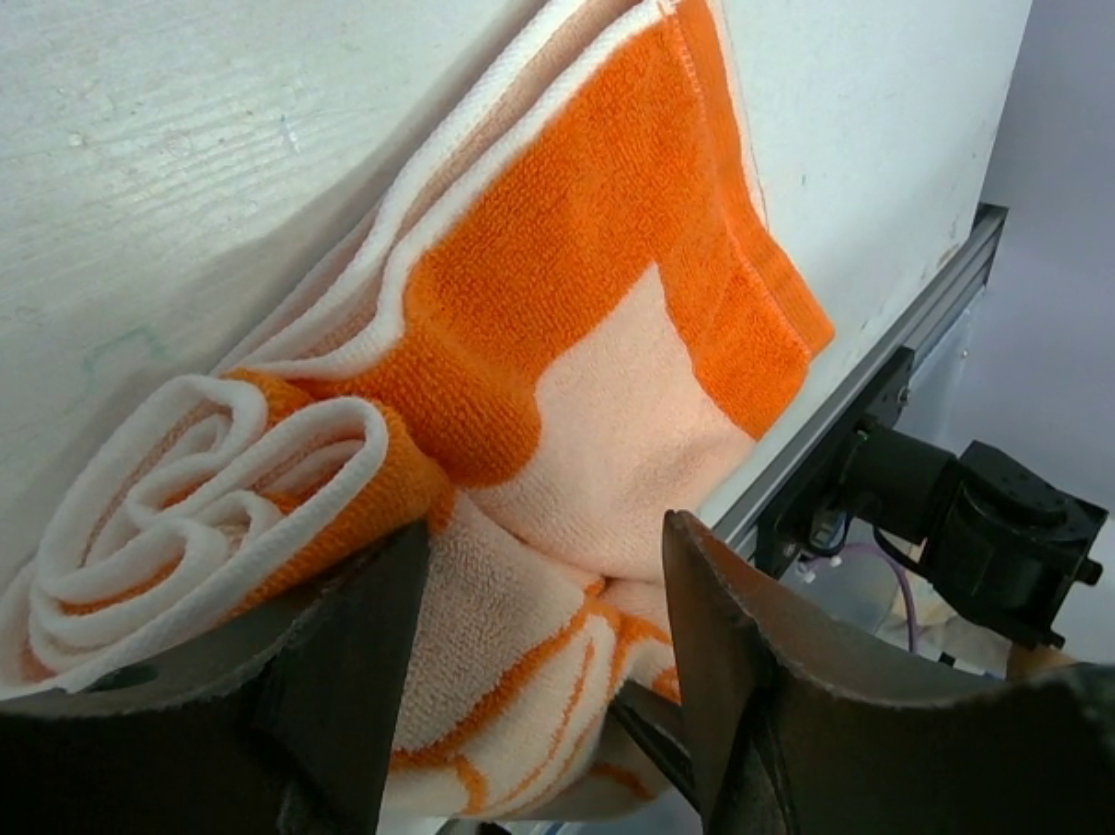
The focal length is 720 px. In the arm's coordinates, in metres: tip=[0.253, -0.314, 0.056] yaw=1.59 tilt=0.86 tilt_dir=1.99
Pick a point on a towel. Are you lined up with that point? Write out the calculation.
Towel: pixel (563, 324)
Where the gripper would land, going straight down: (495, 487)
Gap right in the image: about 0.036 m
Gap up in the image: about 0.022 m
Image right, in the arm's axes = (cos(yaw), sin(yaw)) = (cos(1.59), sin(1.59)) = (-0.019, 1.000)
Image up, in the arm's axes = (-sin(yaw), cos(yaw)) = (-1.000, -0.019)
Move = gap right * image right + gap up * image up = 0.036 * (-0.019, 1.000) + 0.022 * (-1.000, -0.019) = (-0.023, 0.036) m
Target = tip + move = (0.253, -0.314) + (-0.023, 0.036) = (0.230, -0.278) m
Distance to move = sqrt((-0.023)^2 + 0.036^2) = 0.043 m
Lined up (within 0.02 m)? 0.043 >= 0.02, so no
